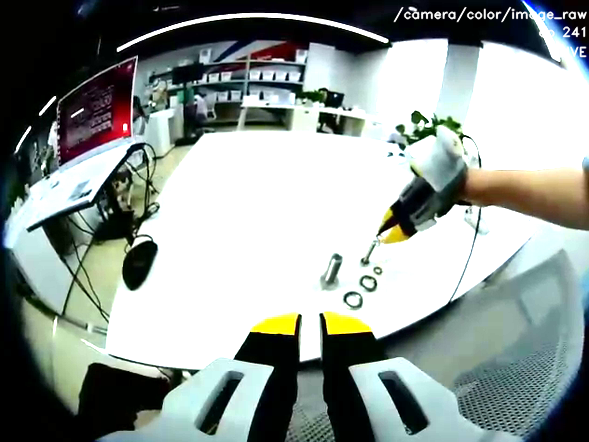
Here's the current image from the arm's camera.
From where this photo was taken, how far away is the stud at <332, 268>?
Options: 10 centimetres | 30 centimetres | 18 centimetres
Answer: 30 centimetres
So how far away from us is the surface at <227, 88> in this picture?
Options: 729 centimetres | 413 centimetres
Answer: 413 centimetres
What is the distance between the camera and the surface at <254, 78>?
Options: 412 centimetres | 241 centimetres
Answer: 412 centimetres
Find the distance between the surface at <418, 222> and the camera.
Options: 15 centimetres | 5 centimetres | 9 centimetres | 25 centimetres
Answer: 25 centimetres
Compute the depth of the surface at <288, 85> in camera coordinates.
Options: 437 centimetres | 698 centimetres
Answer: 437 centimetres
